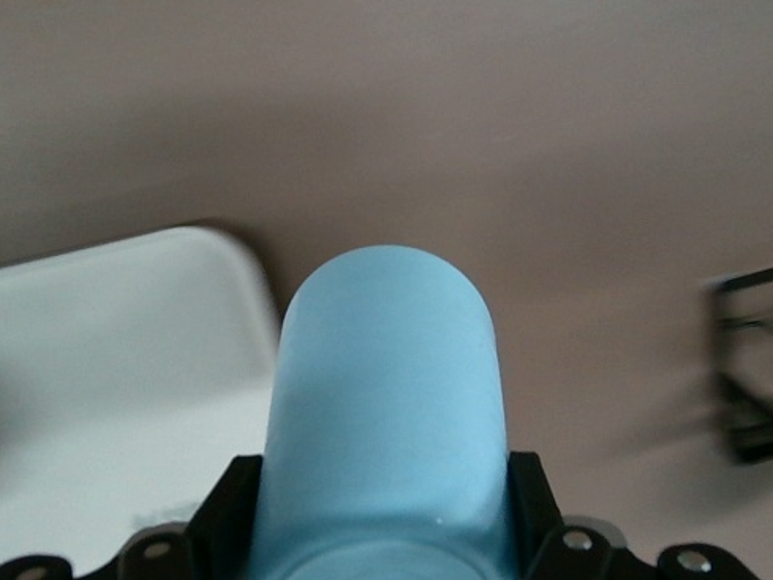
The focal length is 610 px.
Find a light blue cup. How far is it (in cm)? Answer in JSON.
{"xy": [383, 522], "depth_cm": 12.0}
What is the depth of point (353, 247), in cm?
33.1
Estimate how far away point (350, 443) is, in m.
0.134
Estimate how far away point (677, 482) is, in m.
0.411
